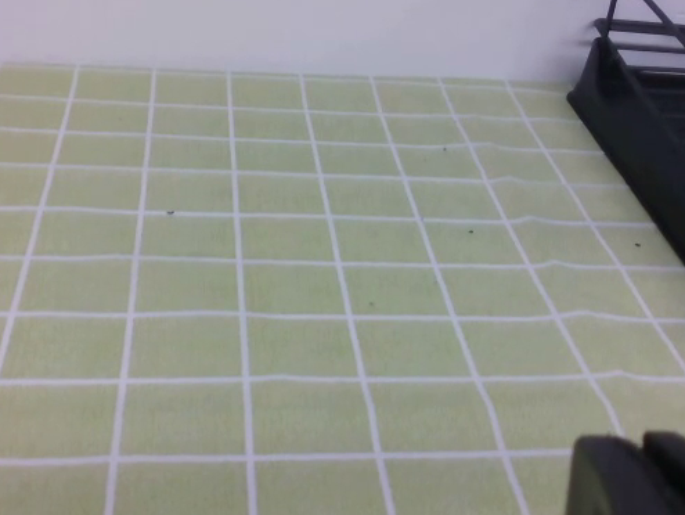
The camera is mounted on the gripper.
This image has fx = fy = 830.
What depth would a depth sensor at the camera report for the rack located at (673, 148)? 456 millimeters
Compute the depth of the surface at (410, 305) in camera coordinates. 371 millimeters
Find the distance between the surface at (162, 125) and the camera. 489 millimeters
